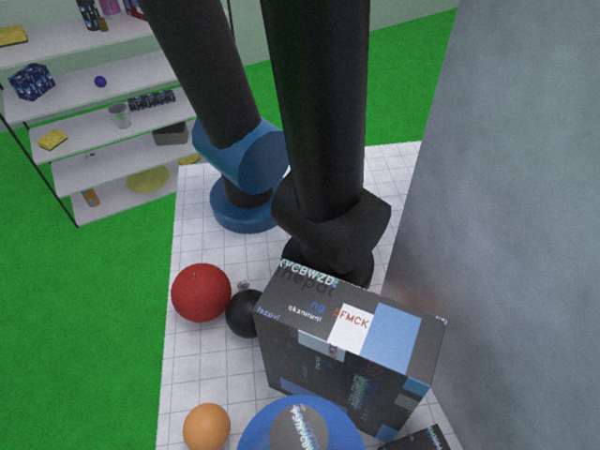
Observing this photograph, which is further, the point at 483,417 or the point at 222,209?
the point at 222,209

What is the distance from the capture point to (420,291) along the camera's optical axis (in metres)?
0.473

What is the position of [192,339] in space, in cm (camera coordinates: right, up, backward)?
(-15.1, -16.1, -56.3)

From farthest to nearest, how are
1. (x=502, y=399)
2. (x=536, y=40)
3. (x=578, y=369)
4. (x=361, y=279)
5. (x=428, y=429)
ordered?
1. (x=361, y=279)
2. (x=428, y=429)
3. (x=502, y=399)
4. (x=578, y=369)
5. (x=536, y=40)

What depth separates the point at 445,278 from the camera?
409 mm

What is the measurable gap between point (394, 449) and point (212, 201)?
0.454m

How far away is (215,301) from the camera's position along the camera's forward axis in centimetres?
53.6

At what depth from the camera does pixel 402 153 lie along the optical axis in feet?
2.662

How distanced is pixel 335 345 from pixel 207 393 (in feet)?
0.848

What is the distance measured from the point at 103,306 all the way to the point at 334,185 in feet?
4.691

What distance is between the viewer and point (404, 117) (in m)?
2.299

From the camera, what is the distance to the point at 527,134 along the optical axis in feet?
0.859

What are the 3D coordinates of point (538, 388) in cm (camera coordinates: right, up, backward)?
(18.7, -12.8, -31.5)

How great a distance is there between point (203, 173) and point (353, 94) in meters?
0.500

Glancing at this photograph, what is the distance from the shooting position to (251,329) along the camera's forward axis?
522 millimetres

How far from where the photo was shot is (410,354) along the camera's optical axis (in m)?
0.333

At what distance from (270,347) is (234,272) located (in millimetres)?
241

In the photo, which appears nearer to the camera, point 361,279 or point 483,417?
point 483,417

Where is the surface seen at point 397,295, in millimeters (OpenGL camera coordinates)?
(132, -96, -546)

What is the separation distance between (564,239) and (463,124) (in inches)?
4.62

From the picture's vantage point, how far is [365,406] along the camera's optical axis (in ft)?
1.361

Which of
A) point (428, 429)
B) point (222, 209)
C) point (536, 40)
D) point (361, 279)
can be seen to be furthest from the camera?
point (222, 209)
